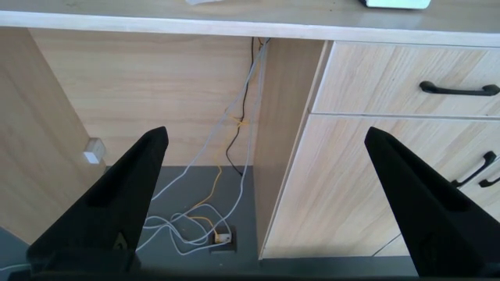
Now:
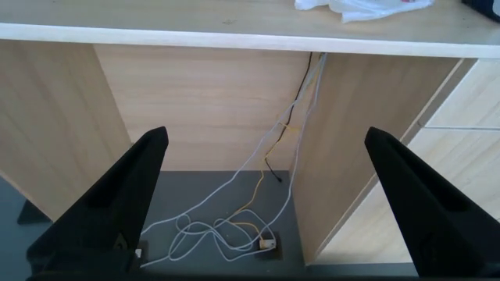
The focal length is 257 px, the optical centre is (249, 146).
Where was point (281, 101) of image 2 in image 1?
[231, 95]
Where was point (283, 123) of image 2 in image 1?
[237, 118]
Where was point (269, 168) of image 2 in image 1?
[231, 164]
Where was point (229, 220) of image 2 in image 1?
[186, 214]
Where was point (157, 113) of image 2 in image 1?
[109, 108]
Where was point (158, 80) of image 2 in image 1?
[104, 74]
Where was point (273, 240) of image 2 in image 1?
[228, 234]
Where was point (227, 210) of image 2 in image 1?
[186, 204]
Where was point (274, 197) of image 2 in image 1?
[234, 191]
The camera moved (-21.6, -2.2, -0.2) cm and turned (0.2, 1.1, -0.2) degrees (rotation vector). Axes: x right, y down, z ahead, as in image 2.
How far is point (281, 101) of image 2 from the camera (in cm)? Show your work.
Same point in image 1: (231, 95)
Lens distortion: small
With the camera's turn undone = (231, 95) rotated by (-0.2, -1.1, 0.2) degrees = (226, 96)
Shift in x = 226 − 281 = -55 px
Pixels from centre = 226 − 249 = -23 px
Depth = (focal length × move right − pixels from centre × move ahead) / shift = (257 × (-21.6) − (-23) × (-0.2)) / (-55) = (-5551.2 − 4.6) / (-55) = -5555.8 / (-55) = 101.0 cm
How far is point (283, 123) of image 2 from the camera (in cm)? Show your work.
Same point in image 1: (237, 118)
Lens distortion: small
With the camera's turn undone = (237, 118) rotated by (-0.2, -1.1, 0.2) degrees = (232, 119)
Shift in x = 232 − 283 = -51 px
Pixels from centre = 232 − 249 = -17 px
Depth = (focal length × move right − pixels from centre × move ahead) / shift = (257 × (-21.6) − (-17) × (-0.2)) / (-51) = (-5551.2 − 3.4) / (-51) = -5554.6 / (-51) = 108.9 cm
